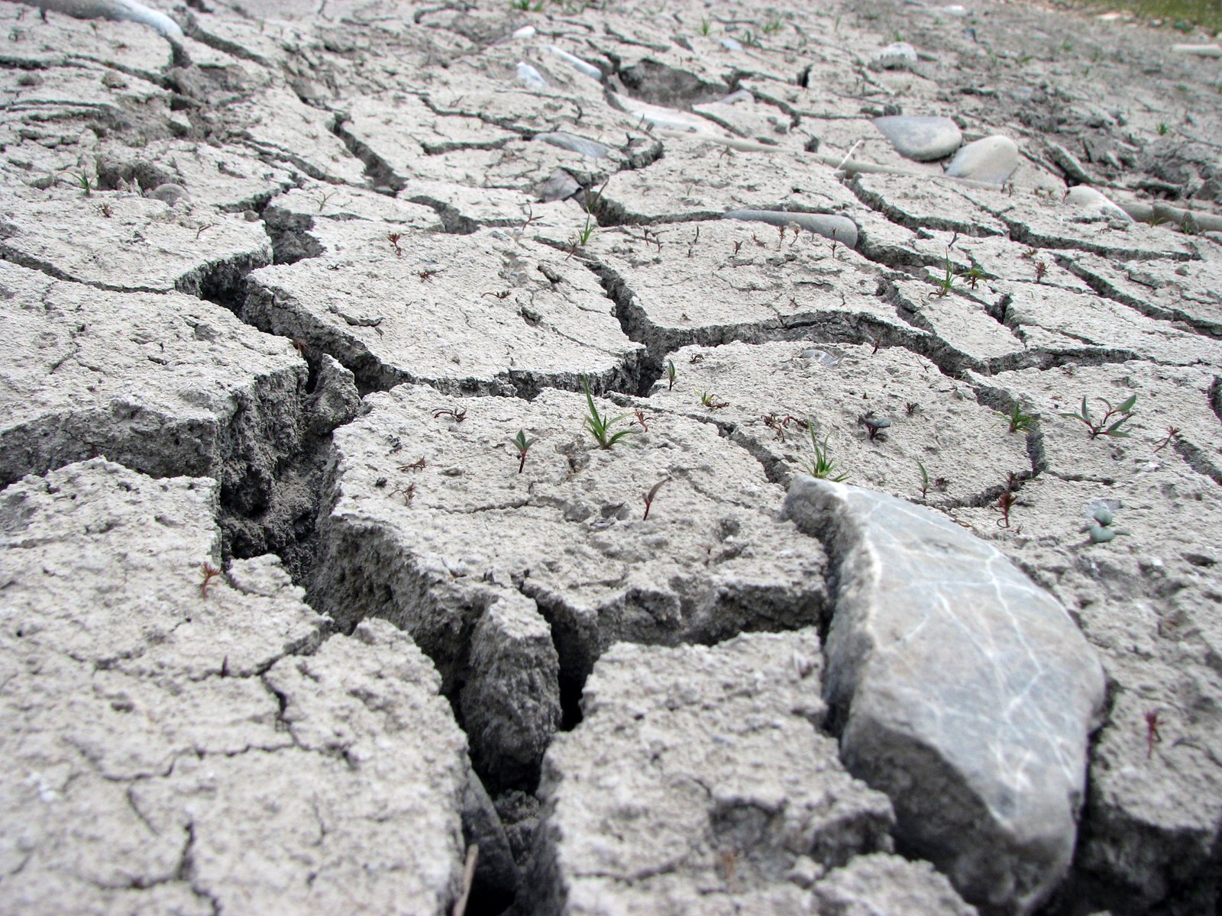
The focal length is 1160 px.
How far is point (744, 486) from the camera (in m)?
0.452
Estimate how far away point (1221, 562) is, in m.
0.423
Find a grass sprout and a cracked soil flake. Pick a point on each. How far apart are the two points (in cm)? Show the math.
Grass sprout: pixel (602, 421), depth ~ 48.7 cm
Cracked soil flake: pixel (555, 529), depth ~ 42.5 cm
Offset in the image plane ~ 4.5 cm
Depth offset = 48.7 - 42.5 = 6.2 cm
Straight-line distance = sqrt(offset in the image plane**2 + depth offset**2) = sqrt(4.5**2 + 6.2**2) = 7.7 cm
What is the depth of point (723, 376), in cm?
54.0
